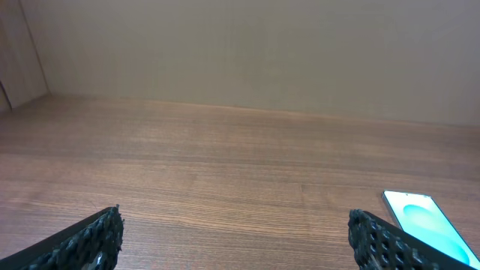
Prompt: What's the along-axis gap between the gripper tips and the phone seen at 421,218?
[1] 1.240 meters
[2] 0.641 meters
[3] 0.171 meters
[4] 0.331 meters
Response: 3

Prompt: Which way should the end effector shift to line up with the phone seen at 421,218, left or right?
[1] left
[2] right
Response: 2

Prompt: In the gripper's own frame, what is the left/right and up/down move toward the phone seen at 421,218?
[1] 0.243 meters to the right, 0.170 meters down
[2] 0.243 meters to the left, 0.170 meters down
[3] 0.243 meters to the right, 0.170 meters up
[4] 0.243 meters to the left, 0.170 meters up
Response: 1

